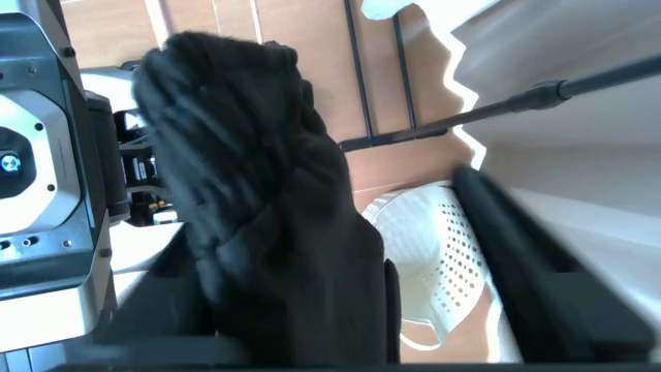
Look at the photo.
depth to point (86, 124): 36.4 cm.
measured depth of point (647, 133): 59.2 cm.
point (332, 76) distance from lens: 117.2 cm.
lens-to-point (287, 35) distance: 115.2 cm.
